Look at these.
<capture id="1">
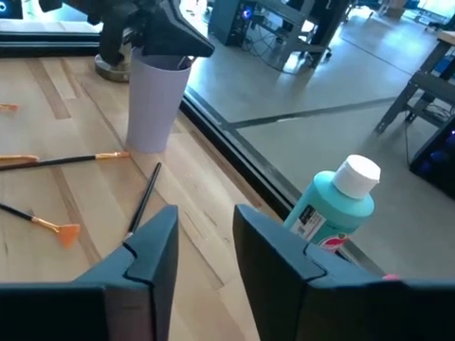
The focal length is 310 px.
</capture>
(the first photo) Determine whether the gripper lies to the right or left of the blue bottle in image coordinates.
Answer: left
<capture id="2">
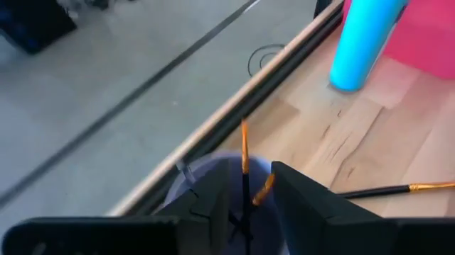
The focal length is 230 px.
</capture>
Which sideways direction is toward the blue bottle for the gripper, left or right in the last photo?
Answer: right
